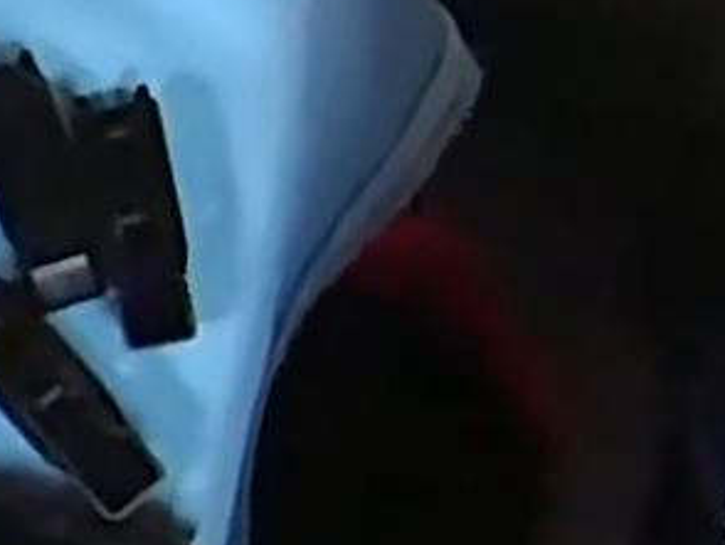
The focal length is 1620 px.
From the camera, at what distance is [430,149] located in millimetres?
563

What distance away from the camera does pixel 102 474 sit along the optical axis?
39.1 centimetres

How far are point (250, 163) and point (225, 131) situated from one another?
1.1 centimetres

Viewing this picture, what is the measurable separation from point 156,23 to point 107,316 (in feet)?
0.265

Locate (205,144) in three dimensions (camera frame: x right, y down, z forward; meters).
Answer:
(-0.041, -0.033, 0.419)

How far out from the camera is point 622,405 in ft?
2.529

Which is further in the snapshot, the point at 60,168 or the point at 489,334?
the point at 489,334

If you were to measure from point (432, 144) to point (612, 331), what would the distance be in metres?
0.231

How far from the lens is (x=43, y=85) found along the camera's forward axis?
0.414 meters

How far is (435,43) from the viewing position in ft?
1.814

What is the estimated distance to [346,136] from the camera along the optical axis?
0.498m

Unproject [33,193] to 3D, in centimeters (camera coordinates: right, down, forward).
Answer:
(-8.3, -2.0, 40.3)

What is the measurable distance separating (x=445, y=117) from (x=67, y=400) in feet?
0.713

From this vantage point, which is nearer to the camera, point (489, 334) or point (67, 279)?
point (67, 279)

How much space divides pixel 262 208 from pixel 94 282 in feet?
0.162

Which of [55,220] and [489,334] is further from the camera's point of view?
[489,334]

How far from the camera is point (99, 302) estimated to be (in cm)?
40.6

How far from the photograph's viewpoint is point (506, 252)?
75.1 centimetres

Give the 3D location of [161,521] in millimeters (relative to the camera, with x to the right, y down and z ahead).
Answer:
(-49, 61, 397)

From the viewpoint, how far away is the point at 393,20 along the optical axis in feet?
1.700

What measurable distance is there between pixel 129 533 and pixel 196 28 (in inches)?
5.27
